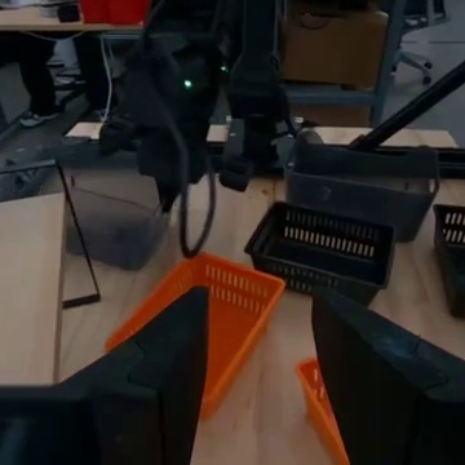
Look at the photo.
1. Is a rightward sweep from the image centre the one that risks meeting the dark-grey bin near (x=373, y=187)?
yes
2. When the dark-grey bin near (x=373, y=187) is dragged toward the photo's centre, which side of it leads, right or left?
left
